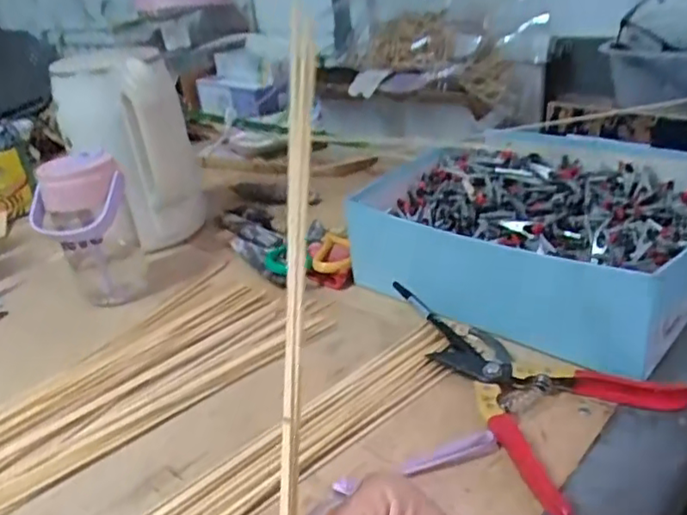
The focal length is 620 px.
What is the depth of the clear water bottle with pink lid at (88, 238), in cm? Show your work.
Endpoints: (64, 155), (105, 306)
True size ≈ 16.9 cm
Apparent size = √((105 − 64)² + (306 − 155)²) = 156 px
Distance = focal length × true size ÷ apparent size = 620 × 16.9 ÷ 156 = 67.2 cm
